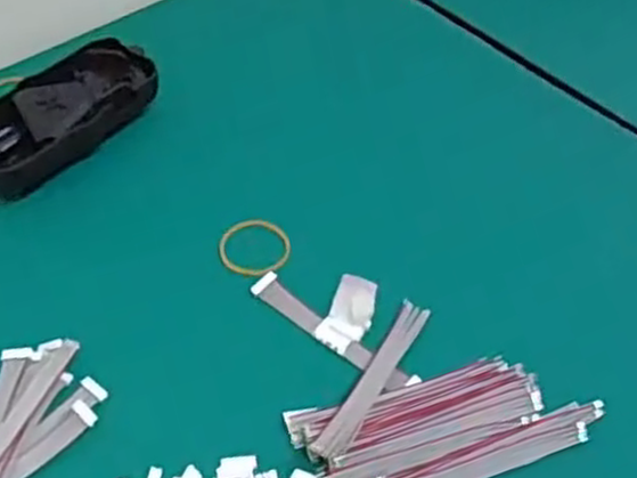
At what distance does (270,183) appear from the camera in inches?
20.18

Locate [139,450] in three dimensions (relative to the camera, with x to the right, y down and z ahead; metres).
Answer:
(-0.071, 0.084, 0.332)

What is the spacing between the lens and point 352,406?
332 mm

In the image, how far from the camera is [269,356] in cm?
36.2

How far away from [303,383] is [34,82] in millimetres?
226

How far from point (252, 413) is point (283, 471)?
0.030 metres

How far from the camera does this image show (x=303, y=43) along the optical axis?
0.540m

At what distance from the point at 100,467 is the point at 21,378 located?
54 mm

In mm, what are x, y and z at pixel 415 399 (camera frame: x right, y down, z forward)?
(39, 65, 335)

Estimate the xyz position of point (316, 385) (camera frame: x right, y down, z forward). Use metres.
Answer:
(-0.001, 0.061, 0.350)

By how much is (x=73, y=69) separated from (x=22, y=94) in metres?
0.031

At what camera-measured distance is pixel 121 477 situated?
32.3cm

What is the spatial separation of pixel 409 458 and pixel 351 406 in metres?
0.030

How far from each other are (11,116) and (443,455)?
0.284 metres

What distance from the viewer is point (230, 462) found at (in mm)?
328

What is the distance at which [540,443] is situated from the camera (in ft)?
1.056

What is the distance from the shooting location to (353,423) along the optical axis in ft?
1.070

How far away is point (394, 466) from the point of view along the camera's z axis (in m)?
0.317
